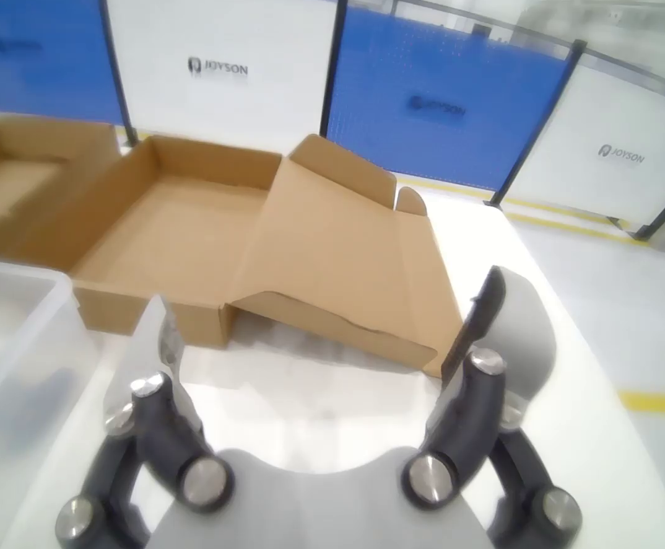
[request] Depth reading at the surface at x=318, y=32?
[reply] 179 centimetres
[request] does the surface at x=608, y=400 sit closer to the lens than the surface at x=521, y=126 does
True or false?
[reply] True
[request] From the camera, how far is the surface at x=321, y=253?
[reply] 35 centimetres
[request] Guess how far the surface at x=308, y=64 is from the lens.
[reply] 190 centimetres
